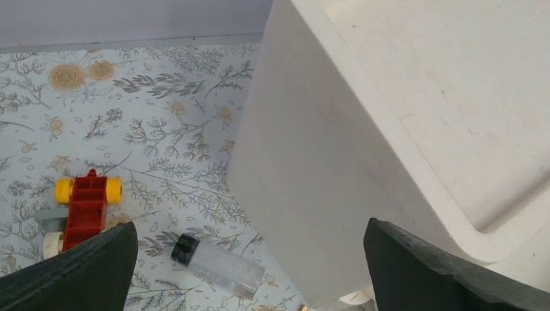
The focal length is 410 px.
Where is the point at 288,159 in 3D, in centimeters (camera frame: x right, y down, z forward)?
(1.0, 0.3, 30.7)

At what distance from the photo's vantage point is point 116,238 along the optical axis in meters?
0.123

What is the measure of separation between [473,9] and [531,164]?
123mm

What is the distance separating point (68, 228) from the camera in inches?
14.41

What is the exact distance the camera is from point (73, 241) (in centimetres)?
36.3

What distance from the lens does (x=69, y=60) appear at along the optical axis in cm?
49.2

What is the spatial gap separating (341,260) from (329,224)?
3.2cm

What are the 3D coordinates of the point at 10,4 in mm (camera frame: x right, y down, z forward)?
(-290, -166, 440)

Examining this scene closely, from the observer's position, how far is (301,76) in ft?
0.802

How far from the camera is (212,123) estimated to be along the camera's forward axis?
1.622 feet

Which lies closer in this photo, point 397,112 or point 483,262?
point 483,262

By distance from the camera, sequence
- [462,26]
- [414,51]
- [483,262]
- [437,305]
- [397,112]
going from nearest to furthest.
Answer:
[437,305] → [483,262] → [397,112] → [414,51] → [462,26]

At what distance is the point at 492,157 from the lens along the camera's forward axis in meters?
0.244

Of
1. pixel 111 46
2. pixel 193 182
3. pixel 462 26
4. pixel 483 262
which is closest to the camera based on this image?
pixel 483 262

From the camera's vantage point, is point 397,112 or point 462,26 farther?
point 462,26

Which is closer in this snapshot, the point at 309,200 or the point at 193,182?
the point at 309,200

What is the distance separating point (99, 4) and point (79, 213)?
247 millimetres

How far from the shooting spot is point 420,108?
0.820 ft

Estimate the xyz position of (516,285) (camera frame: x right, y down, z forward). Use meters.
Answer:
(0.051, 0.028, 0.087)

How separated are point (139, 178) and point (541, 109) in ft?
1.211

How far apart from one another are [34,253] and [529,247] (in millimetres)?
507

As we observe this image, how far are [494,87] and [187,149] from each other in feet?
1.039

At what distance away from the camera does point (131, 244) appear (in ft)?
0.457
